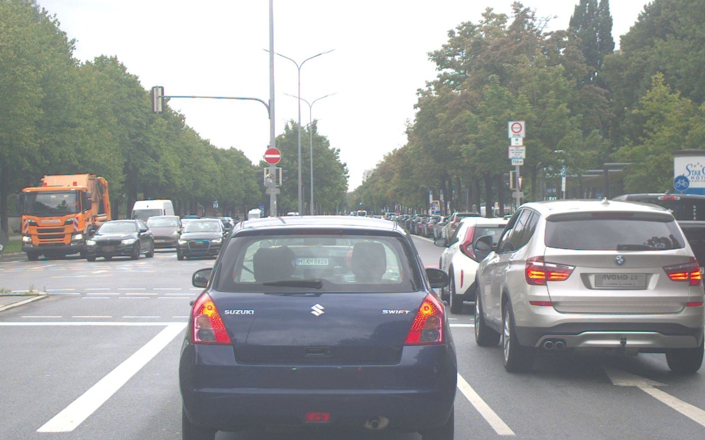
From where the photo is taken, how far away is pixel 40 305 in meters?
24.1

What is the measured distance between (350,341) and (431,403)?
22.8 inches

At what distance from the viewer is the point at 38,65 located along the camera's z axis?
65.9 meters

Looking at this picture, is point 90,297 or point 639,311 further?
point 90,297

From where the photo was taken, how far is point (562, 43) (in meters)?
71.0

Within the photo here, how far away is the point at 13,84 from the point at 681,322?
54.8 meters

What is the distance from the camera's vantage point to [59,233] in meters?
58.1

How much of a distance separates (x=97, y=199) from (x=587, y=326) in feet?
153

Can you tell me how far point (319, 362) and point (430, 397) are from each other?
664mm

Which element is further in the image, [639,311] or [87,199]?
[87,199]

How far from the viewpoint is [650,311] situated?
13397 millimetres

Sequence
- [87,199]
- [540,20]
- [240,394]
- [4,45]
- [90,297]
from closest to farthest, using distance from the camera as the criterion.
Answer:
[240,394], [90,297], [87,199], [4,45], [540,20]

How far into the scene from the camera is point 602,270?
1340 cm

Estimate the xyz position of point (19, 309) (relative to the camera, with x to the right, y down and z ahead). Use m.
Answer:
(-5.10, 1.36, 22.84)

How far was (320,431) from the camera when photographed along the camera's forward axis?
8.50 m

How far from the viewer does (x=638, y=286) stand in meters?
13.4

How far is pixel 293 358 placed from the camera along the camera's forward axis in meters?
8.49

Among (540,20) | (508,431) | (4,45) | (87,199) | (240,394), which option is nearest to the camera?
(240,394)

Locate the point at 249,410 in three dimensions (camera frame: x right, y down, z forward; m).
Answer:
(-0.58, 1.07, 8.46)

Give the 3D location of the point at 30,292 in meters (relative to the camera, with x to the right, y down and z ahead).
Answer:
(-5.79, 1.30, 26.86)

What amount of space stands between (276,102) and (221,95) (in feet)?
6.57

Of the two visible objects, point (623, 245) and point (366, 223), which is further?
point (623, 245)

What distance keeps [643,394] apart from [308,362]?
534 cm
